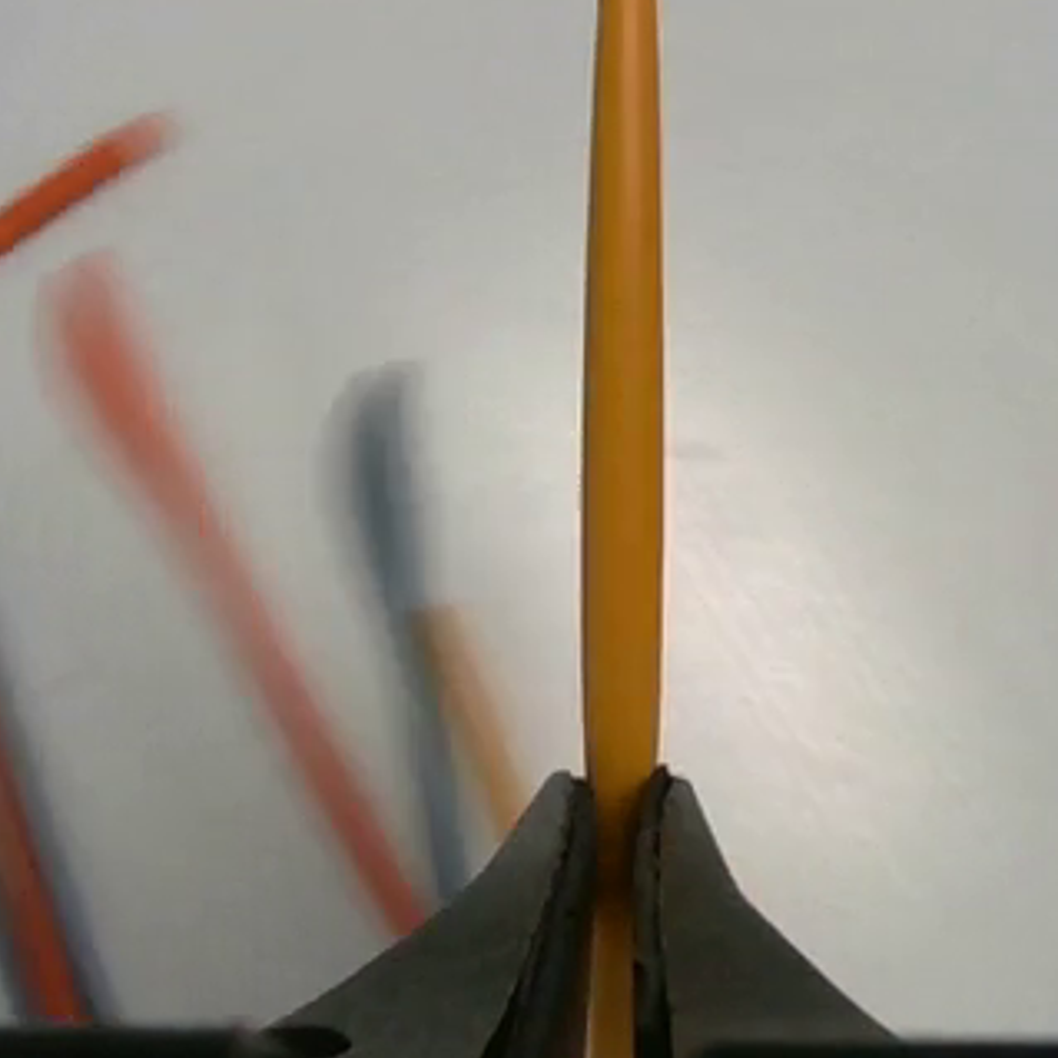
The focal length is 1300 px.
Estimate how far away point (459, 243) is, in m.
0.309
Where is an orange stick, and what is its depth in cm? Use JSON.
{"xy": [104, 363], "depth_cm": 29.8}
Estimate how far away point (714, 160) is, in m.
0.318
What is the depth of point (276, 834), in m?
0.299
